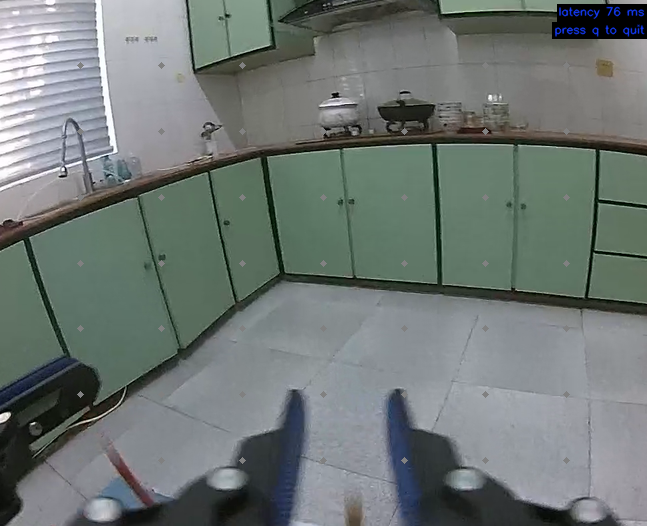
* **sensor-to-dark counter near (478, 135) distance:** 1.6 m.
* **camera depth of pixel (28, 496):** 0.9 m.
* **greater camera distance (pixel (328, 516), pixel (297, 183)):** Pixel (297, 183).
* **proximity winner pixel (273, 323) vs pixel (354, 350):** Pixel (354, 350).
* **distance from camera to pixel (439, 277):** 1.9 m.
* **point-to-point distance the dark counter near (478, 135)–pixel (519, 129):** 0.3 m.
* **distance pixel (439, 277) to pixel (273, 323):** 0.8 m.
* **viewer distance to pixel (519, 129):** 1.7 m.
